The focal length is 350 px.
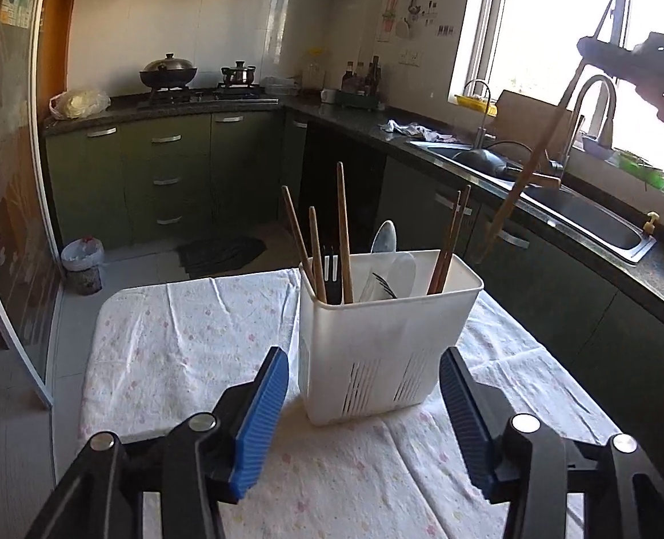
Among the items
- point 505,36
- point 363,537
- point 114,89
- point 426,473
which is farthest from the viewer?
point 114,89

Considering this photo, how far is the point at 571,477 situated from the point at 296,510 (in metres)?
0.252

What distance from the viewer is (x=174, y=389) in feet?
1.082

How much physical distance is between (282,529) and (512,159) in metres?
1.295

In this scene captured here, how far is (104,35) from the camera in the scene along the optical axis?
137.9 centimetres

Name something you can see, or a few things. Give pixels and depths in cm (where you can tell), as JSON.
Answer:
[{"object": "black fork", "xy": [330, 273]}, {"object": "wok", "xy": [169, 73], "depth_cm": 145.8}, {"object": "cloth-covered table", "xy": [183, 353], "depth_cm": 37.5}, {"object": "white utensil caddy", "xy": [386, 336], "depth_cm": 26.1}, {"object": "small bin", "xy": [82, 264], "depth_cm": 136.0}, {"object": "chopstick", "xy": [529, 170]}]

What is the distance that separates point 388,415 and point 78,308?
5.315 ft

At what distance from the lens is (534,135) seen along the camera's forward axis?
1.095m

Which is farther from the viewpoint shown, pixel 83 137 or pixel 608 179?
pixel 83 137

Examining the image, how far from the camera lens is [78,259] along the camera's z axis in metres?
1.381

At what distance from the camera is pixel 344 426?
32.0 centimetres

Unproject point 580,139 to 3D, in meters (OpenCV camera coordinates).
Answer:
(0.897, -0.484, 0.984)

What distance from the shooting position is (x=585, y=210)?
0.918 m

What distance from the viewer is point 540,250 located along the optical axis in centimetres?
68.8

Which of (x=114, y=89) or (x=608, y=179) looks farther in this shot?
(x=114, y=89)

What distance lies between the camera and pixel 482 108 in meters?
1.317

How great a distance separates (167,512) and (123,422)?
1.008ft

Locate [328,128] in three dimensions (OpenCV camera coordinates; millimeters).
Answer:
(-20, -585, 1386)
